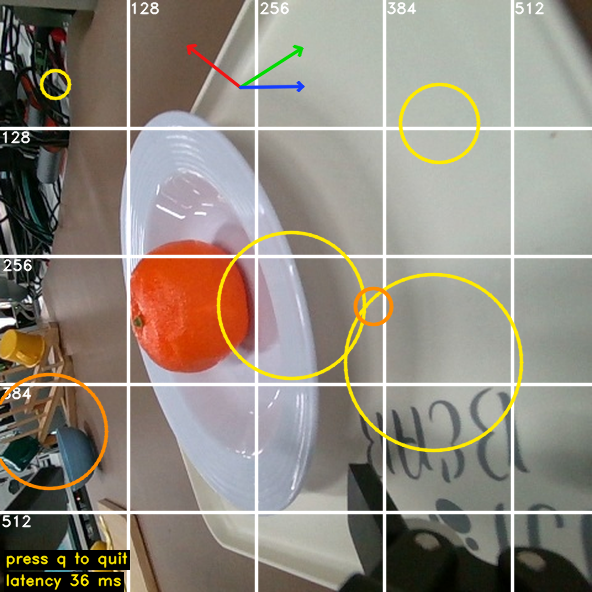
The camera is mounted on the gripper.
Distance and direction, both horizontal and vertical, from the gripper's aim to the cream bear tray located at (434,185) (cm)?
right: 7.6, up: 9.7

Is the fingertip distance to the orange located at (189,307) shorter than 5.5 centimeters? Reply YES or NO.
NO

